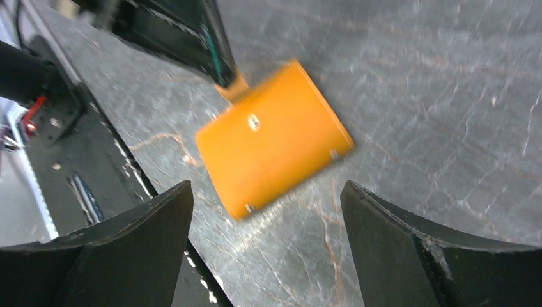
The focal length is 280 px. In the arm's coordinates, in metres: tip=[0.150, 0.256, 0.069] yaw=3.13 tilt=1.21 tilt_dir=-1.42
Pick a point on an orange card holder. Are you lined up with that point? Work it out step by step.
Orange card holder: pixel (273, 140)
Going straight down, the gripper lands at: (299, 198)
Offset right in the image ≈ -0.012 m
Offset up in the image ≈ 0.041 m
Image right, in the arm's axes = (cos(yaw), sin(yaw)) = (cos(3.13), sin(3.13)) = (-1.000, 0.012)
Image up, in the arm's axes = (-sin(yaw), cos(yaw)) = (-0.012, -1.000)
Move = offset right * image right + offset up * image up = -0.012 * (-1.000, 0.012) + 0.041 * (-0.012, -1.000) = (0.012, -0.041) m
Goal = tip + move = (0.150, 0.256) + (0.012, -0.041) = (0.162, 0.215) m
Length of the move = sqrt(0.012^2 + (-0.041)^2) = 0.043 m
Lined up (within 0.02 m)? 0.043 >= 0.02, so no
